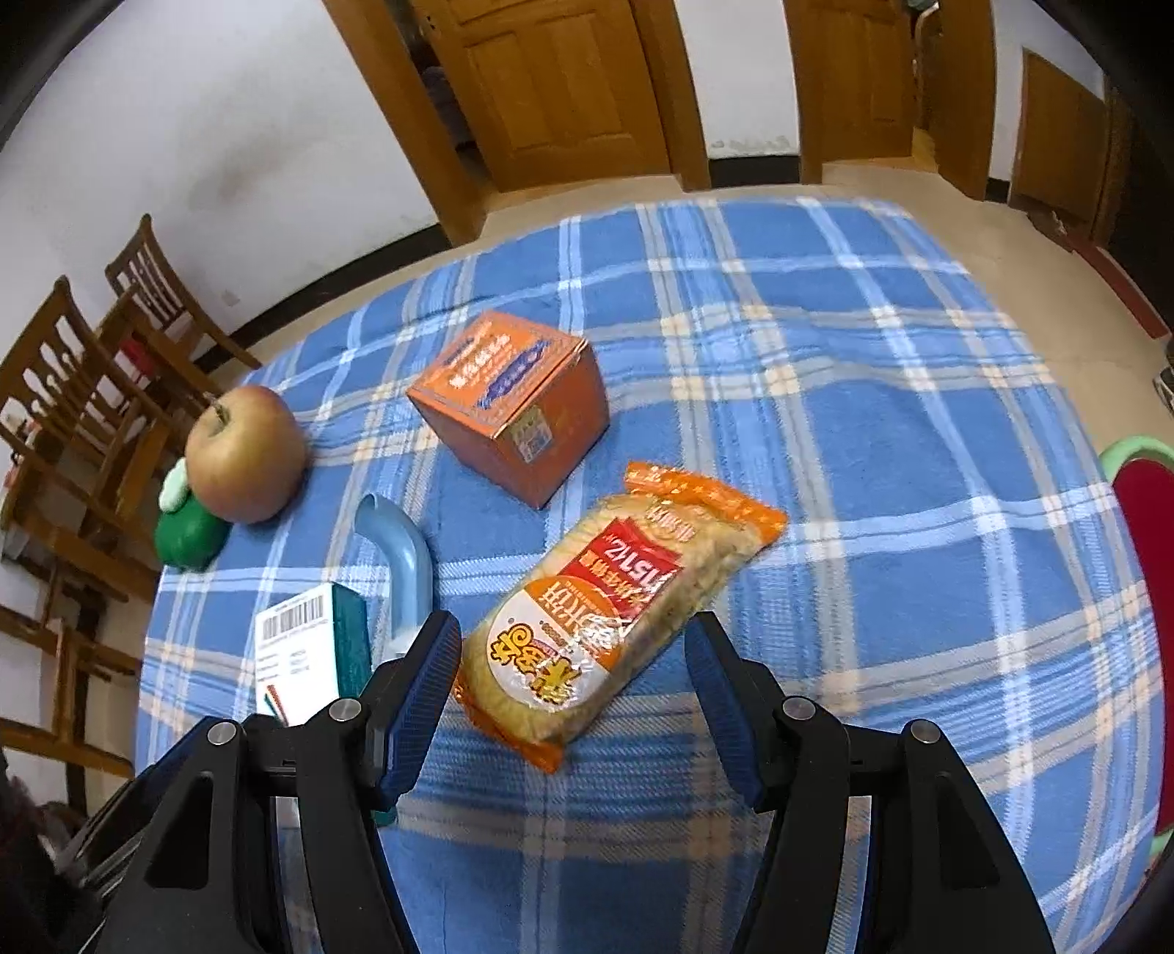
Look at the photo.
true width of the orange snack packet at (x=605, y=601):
4cm
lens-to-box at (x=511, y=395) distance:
13cm
